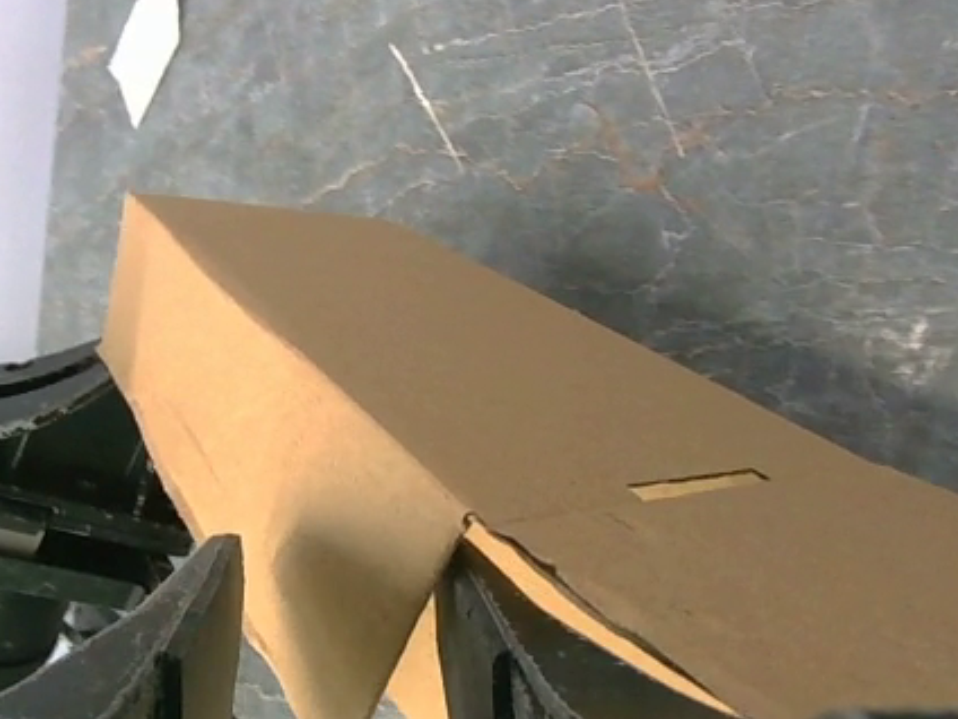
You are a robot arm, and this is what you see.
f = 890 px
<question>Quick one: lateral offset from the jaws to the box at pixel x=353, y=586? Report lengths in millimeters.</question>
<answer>3 mm right</answer>
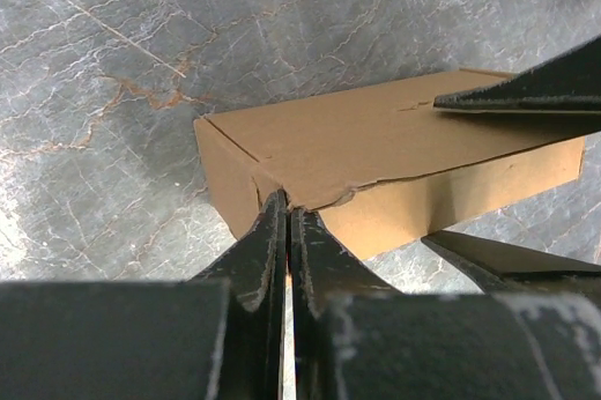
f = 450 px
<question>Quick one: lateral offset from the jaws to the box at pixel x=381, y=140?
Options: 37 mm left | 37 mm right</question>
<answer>37 mm right</answer>
